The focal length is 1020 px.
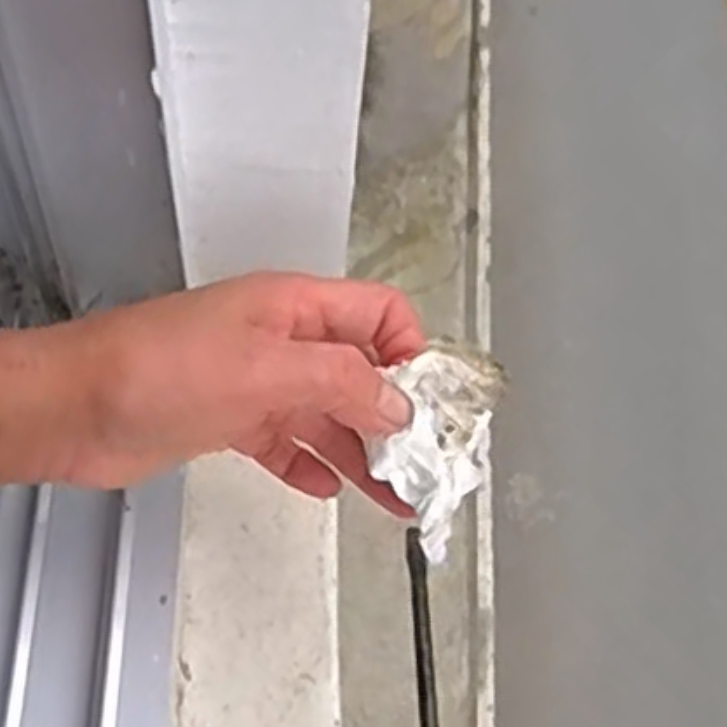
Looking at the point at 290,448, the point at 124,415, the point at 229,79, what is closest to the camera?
the point at 124,415

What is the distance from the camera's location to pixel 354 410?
307 mm

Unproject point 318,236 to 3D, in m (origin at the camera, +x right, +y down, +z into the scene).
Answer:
(-0.018, -0.048, 0.406)

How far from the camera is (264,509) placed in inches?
16.21

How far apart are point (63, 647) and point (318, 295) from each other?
6.28 inches

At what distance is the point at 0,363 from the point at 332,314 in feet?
0.34

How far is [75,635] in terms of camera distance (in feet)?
1.19

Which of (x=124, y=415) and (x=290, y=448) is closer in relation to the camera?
(x=124, y=415)

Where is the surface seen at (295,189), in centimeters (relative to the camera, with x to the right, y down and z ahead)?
(-2.6, -6.3, 38.6)

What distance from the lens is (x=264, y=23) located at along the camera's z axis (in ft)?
1.08

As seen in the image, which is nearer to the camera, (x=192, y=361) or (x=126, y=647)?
(x=192, y=361)

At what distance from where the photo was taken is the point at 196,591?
38.5 cm

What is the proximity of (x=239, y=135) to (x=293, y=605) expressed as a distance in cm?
17.7

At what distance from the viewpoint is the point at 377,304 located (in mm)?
339

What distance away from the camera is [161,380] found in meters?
0.29

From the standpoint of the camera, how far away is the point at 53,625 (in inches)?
14.23

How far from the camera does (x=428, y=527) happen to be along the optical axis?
1.049ft

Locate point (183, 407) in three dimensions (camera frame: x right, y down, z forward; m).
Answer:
(-0.053, 0.013, 0.298)

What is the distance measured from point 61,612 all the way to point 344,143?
0.20 meters

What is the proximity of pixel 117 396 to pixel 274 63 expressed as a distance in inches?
4.86

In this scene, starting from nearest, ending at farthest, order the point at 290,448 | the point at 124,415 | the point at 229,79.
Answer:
the point at 124,415 < the point at 229,79 < the point at 290,448

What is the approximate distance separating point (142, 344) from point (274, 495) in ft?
0.46

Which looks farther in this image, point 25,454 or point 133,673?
point 133,673
